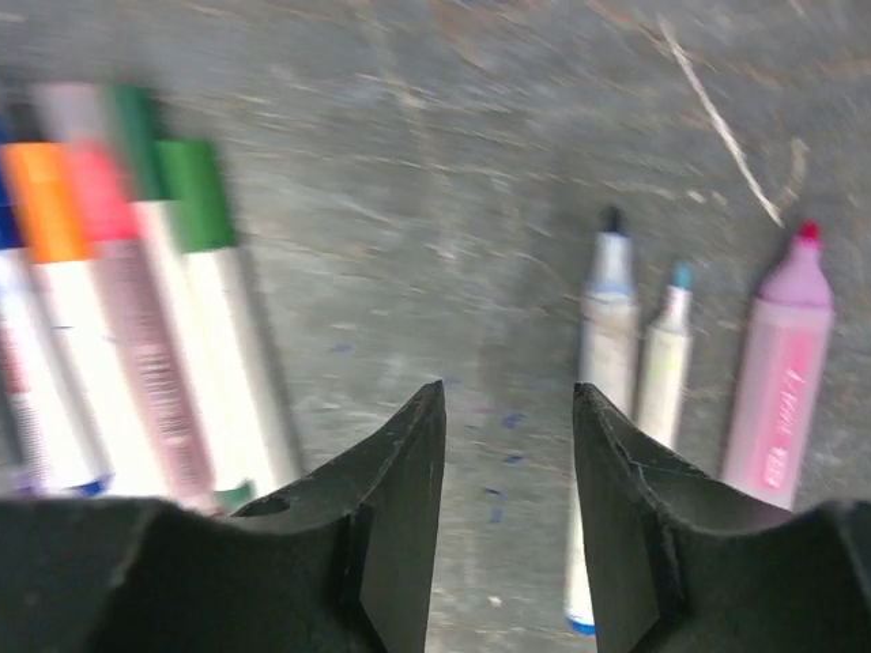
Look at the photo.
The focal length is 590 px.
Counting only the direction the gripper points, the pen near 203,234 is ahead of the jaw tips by 1.6 inches.
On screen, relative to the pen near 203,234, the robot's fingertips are lower.
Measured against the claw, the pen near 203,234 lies left.
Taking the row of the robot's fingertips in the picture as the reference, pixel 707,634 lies below it.
